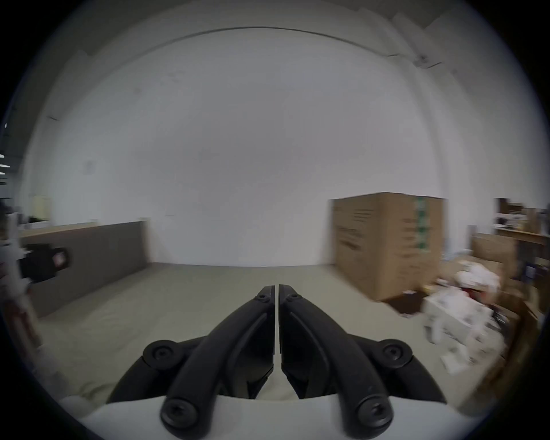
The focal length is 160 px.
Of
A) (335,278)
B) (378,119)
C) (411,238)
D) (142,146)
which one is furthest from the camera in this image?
(378,119)

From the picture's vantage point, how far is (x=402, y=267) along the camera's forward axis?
1.919 ft

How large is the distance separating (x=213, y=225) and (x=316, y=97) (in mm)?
1355

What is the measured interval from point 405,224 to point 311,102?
3.839 ft

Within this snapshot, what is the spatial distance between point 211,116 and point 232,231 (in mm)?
937

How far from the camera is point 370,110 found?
113.1 cm

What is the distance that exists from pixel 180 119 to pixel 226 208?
34.96 inches

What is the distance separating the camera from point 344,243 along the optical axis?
95.7cm

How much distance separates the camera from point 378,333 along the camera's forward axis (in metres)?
0.392

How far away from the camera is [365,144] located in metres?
1.154

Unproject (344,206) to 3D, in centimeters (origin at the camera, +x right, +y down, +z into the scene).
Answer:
(43.1, -8.8, 95.1)

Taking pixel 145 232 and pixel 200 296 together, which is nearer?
pixel 200 296

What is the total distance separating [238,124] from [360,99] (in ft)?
3.819

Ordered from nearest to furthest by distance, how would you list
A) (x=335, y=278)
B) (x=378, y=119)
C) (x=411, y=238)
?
(x=411, y=238) → (x=335, y=278) → (x=378, y=119)

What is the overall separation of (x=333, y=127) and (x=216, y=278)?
1402mm

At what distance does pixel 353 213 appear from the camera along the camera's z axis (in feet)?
2.722

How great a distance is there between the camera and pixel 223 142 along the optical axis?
3.589 feet

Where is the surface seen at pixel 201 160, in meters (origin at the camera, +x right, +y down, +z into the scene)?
(-0.553, -0.452, 1.094)

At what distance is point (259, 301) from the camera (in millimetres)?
86

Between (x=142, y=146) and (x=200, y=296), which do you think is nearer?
(x=200, y=296)

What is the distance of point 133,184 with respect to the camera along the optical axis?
41.75 inches

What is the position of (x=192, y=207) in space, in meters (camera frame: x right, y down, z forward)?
(-0.619, -0.098, 1.118)
